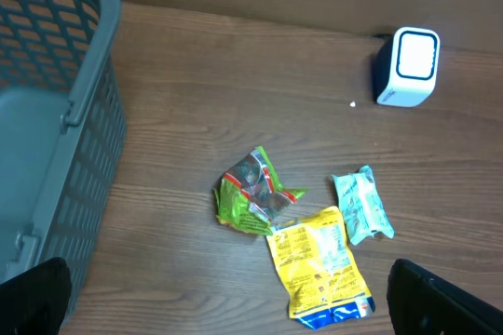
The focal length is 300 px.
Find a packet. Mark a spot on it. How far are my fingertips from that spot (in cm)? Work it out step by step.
Where the fingertips would meet: pixel (222, 275), depth ~ 9.5 cm
Packet: pixel (321, 279), depth ~ 47.7 cm
Forward = object depth - fingertip depth = 47.7 - 9.5 = 38.2 cm
Right of the fingertips ~ 15.4 cm
Down from the fingertips ~ 14.3 cm
Distance = sqrt(forward**2 + right**2 + down**2) = sqrt(38.2**2 + 15.4**2 + 14.3**2) = 43.6 cm
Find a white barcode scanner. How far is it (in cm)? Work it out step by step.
Location: (406, 61)
Edges: (401, 106), (410, 27)
Apparent size = sqrt((410 - 401)**2 + (106 - 27)**2) = 80 px
Real size ~ 14.3 cm
Distance from the camera = focal length * real size / apparent size = 300 * 14.3 / 80 = 53.6 cm
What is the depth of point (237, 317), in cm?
46.7
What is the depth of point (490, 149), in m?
0.594
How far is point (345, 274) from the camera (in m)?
0.485
